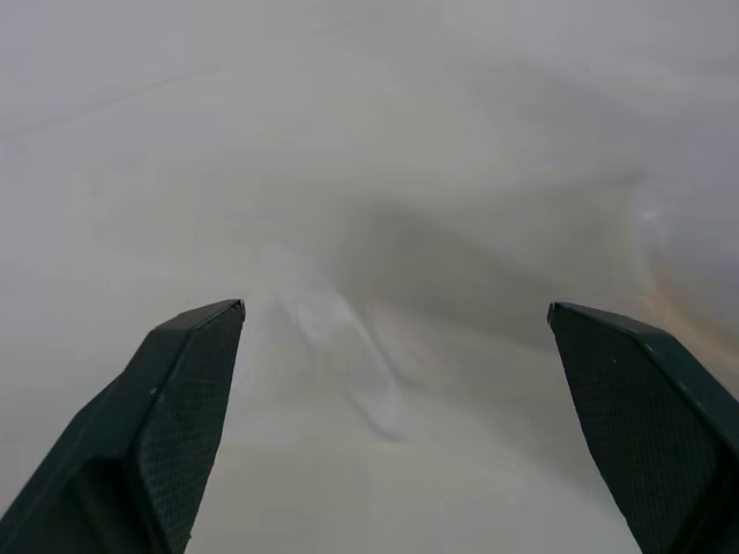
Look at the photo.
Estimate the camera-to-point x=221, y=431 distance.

In camera coordinates, point x=221, y=431 has a depth of 0.084 m.

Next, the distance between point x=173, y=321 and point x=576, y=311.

Between point x=173, y=321 and point x=576, y=311, the distance is 0.077 m.

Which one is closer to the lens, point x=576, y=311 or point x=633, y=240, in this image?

Checking point x=576, y=311 against point x=633, y=240, the one with less depth is point x=576, y=311.

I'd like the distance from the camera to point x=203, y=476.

Point x=203, y=476 is at a depth of 0.074 m.

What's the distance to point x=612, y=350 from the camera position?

Along the camera's viewing axis, point x=612, y=350 is 0.077 m out.

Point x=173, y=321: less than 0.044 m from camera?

no

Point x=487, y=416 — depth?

Point x=487, y=416 has a depth from the camera of 0.126 m.

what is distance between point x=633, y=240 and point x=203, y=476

From point x=633, y=240 to point x=203, y=476 it is 0.162 m.

